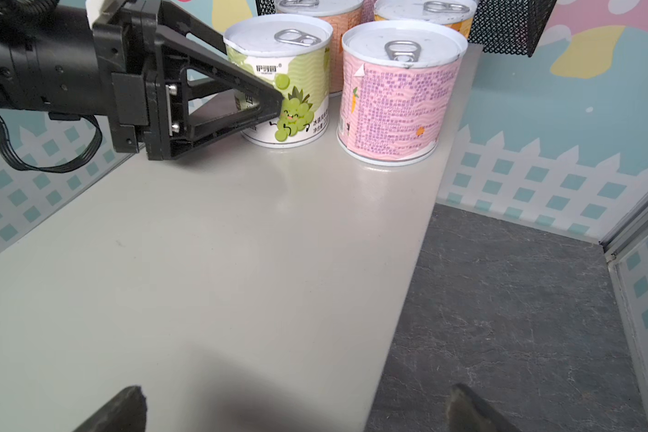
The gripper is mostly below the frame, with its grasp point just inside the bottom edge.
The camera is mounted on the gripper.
Q: is the pink can @ (x=400, y=93) left of the jaws
Return a boolean.
A: false
Q: By how much should the gripper move forward to bring its tips level with the pink can @ (x=400, y=93)? I need it in millimeters.
A: 131 millimeters
Q: From the fingertips, how would one move along the gripper's axes to arrive at the green can @ (x=283, y=78)? I need it in millimeters.
A: left: 6 millimeters, up: 80 millimeters and forward: 161 millimeters
Q: Before grasping, in my camera's picture, do I need to go up or down to point straight at the pink can @ (x=400, y=93)?
A: up
